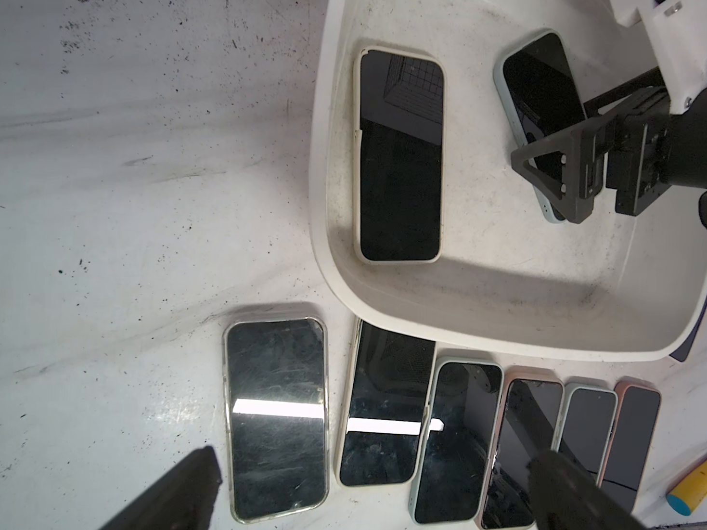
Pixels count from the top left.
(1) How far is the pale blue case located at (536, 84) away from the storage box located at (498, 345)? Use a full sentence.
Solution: The actual distance between the pale blue case and the storage box is close to 22.5 cm.
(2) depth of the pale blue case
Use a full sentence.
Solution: The pale blue case lies at roughly 28.9 cm from the camera.
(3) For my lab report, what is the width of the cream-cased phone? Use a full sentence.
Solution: To grasp the cream-cased phone, the gripper must open about 6.8 cm.
